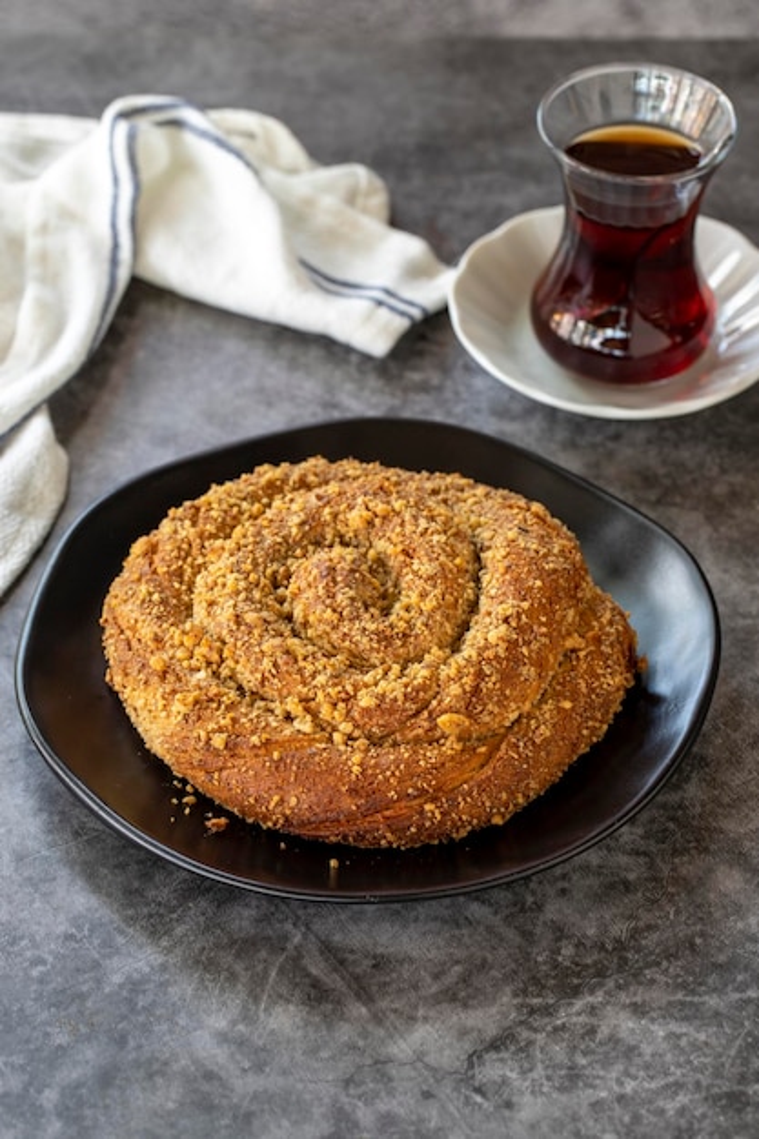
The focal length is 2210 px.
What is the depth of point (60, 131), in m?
0.791
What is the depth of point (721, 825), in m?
0.574
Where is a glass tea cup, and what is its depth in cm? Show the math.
Position in the image: (630, 221)
Edge pixels: (616, 381), (641, 64)
Size in the image = √((641 - 616)² + (381 - 64)²) = 318 px
True size ≈ 9.6 cm
Distance from the camera = focal length × true size / size in the image = 2210 × 9.6 / 318 = 66.7 cm
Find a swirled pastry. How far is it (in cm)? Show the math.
Position in the image: (364, 650)
Edge pixels: (102, 624), (634, 672)
Size in the image = √((634 - 102)² + (672 - 624)²) = 534 px
True size ≈ 13.6 cm
Distance from the camera = focal length × true size / size in the image = 2210 × 13.6 / 534 = 56.3 cm
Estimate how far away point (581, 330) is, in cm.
67.6
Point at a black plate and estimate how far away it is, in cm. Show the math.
Position in the image: (350, 872)
Edge pixels: (17, 692), (716, 665)
Size in the image = √((716 - 17)² + (692 - 665)²) = 700 px
True size ≈ 18.4 cm
Distance from the camera = focal length × true size / size in the image = 2210 × 18.4 / 700 = 58.1 cm
